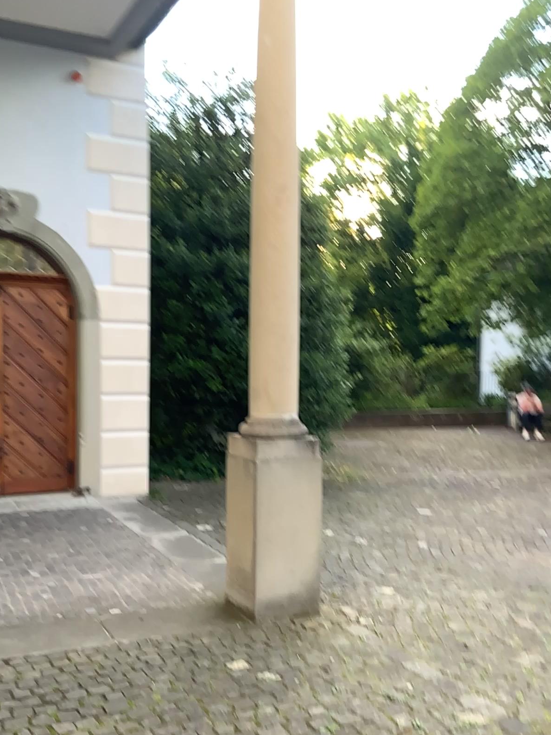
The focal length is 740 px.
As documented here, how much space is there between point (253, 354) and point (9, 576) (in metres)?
1.94

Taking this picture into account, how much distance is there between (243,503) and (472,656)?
1.40 metres

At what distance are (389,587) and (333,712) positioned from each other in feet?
5.05

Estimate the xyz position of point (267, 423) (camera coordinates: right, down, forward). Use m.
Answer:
(-0.05, 0.31, 4.12)

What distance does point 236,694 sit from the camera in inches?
114

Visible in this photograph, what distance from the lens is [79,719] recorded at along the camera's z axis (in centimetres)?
268

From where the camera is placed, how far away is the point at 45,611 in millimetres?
3754

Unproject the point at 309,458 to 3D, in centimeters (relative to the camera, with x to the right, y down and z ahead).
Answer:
(19, 53, 430)

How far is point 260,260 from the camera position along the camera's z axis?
4.06 meters

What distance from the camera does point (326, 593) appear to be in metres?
4.14

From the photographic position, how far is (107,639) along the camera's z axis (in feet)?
11.3

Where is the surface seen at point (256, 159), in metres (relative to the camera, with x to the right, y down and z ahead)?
(-0.10, -1.13, 4.06)

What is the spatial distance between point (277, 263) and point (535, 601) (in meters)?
2.30

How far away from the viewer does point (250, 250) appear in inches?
161

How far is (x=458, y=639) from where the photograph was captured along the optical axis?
3.50m

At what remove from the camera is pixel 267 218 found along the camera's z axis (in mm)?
4075

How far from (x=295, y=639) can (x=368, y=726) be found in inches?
33.7
